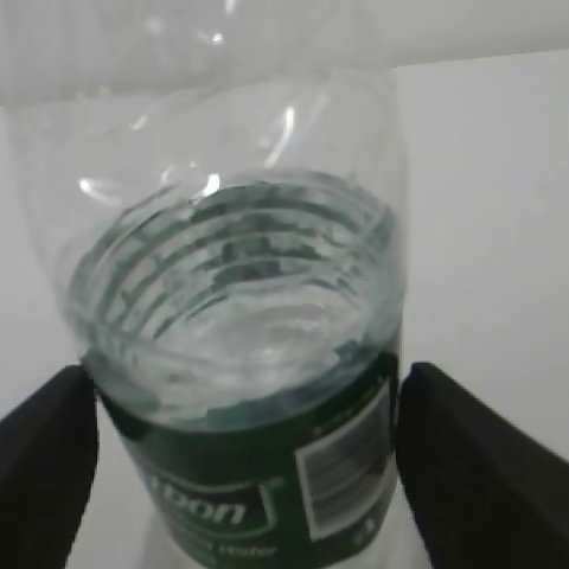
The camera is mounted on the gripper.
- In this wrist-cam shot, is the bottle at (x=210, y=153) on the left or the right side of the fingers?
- Left
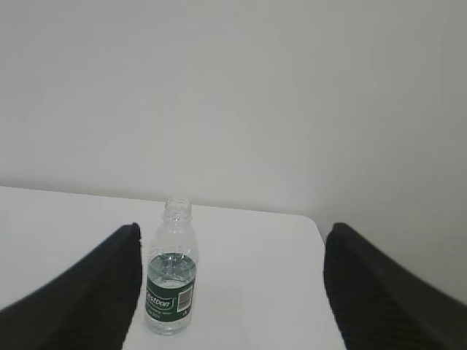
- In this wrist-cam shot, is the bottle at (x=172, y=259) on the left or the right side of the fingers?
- Left
